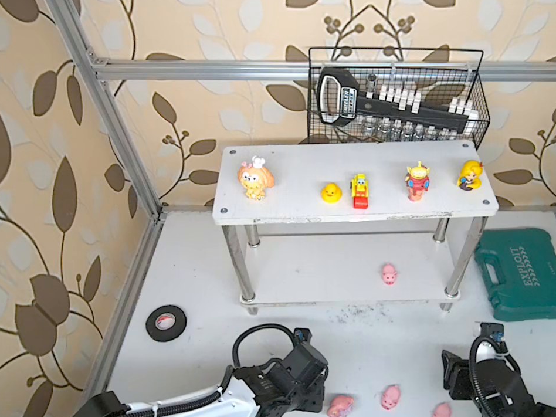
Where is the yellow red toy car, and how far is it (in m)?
(359, 184), 0.750 m
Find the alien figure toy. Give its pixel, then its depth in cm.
(417, 180), 71.7 cm
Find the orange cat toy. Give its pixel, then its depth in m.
(254, 179), 0.722 m
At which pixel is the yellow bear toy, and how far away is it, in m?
(470, 178), 0.761 m
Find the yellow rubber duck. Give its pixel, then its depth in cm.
(331, 192), 73.9 cm
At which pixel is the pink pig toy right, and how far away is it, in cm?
(389, 274), 97.6 cm
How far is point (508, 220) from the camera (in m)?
1.21
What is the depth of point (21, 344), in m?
0.76
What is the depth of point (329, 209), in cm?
74.5
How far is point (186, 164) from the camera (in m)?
1.14
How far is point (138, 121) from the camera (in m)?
1.05
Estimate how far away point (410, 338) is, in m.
0.96
